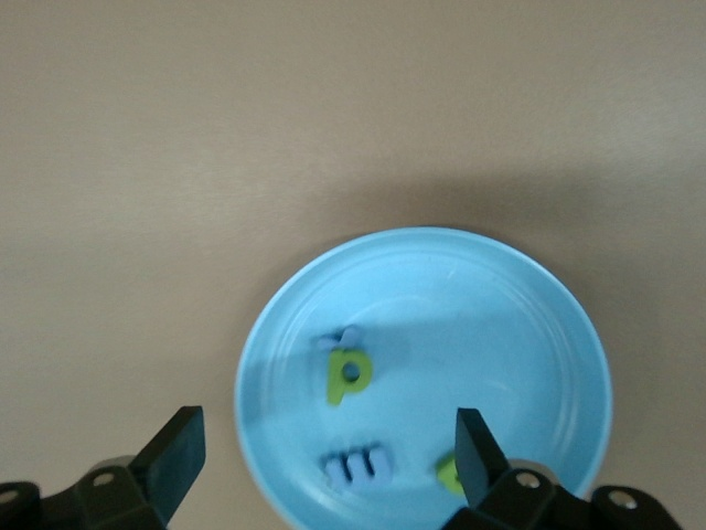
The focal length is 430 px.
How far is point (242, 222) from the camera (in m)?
0.244
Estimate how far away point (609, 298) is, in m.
0.239
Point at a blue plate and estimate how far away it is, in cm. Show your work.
Position in the image: (496, 330)
Opposite edges: (236, 378), (610, 378)
Apparent span = 610 - 236 = 374 px
Real span ~ 19.6 cm
Distance = focal length * real span / apparent span = 430 * 19.6 / 374 = 22.5 cm
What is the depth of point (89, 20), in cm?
23.0
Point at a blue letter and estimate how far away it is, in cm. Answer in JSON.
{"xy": [355, 465], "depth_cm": 25.4}
